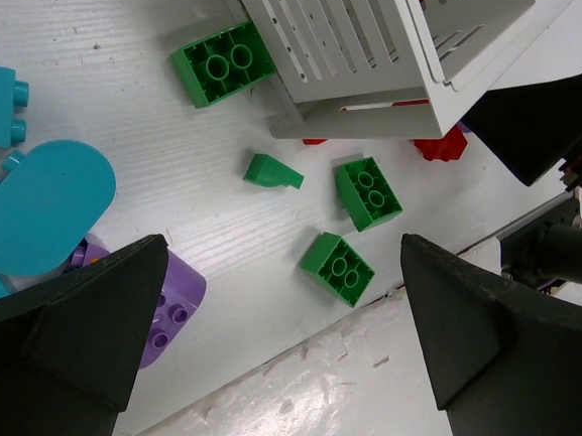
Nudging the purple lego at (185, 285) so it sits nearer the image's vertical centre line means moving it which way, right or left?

Right.

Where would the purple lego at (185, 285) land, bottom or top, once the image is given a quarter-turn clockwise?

Top.

